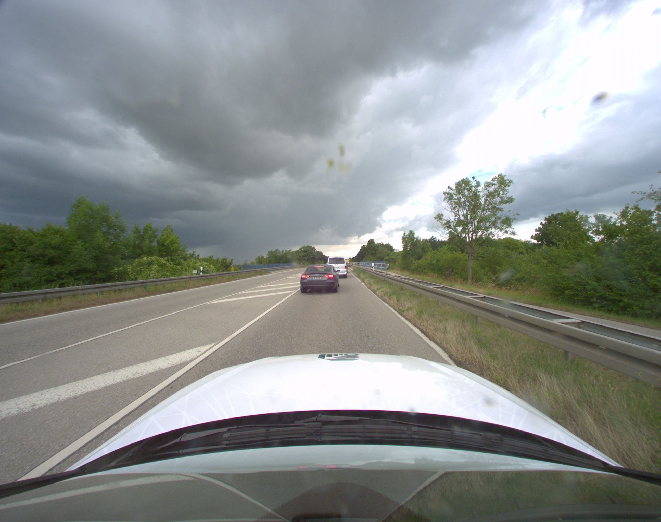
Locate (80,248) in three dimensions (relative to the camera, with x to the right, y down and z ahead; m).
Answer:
(-12.65, -0.53, 12.28)

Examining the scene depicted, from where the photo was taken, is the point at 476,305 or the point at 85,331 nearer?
the point at 476,305

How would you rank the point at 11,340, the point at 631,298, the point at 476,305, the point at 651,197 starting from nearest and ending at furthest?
the point at 476,305
the point at 11,340
the point at 651,197
the point at 631,298

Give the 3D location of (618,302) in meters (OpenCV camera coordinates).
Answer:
(7.30, 1.10, 6.37)

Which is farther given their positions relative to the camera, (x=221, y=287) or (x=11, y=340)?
(x=221, y=287)

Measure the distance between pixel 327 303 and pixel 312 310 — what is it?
1245mm

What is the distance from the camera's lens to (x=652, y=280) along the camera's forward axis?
19.7 ft

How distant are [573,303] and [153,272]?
854 inches

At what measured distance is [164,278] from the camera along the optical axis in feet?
54.6

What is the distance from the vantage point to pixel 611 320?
5.74m

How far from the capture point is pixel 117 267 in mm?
14067

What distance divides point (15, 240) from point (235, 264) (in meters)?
21.4

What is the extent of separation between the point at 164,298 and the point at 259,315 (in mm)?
6973

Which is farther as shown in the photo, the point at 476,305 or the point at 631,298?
the point at 631,298

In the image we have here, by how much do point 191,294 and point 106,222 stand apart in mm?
6961

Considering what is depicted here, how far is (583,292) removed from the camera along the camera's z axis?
6.97m

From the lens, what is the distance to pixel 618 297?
6.33 metres

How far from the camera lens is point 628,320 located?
566cm

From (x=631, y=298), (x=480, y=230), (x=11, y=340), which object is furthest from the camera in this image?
(x=480, y=230)

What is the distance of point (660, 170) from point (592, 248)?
3.06 m

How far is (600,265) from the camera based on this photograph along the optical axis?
6449mm

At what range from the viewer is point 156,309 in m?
8.44

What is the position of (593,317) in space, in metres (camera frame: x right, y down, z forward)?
(6.26, 1.39, 6.00)
